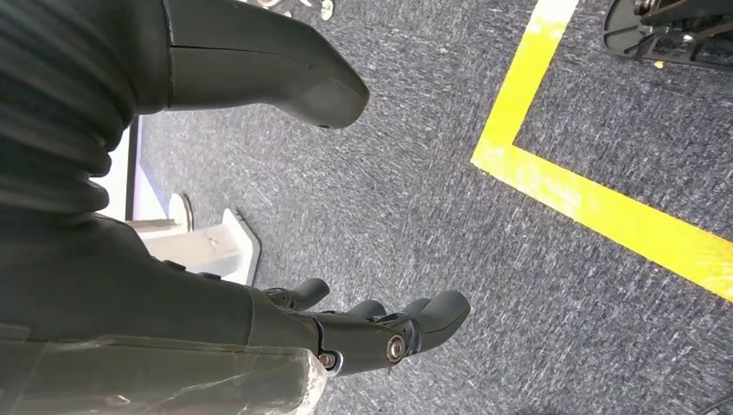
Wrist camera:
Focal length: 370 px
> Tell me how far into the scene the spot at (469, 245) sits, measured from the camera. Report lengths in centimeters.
roughly 64.9 cm
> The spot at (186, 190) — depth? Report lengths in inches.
roughly 66.0 in
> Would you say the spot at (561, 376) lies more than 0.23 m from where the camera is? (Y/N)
Y
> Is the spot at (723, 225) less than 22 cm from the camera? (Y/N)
N
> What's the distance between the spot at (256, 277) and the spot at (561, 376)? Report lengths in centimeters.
roughly 95.0 cm
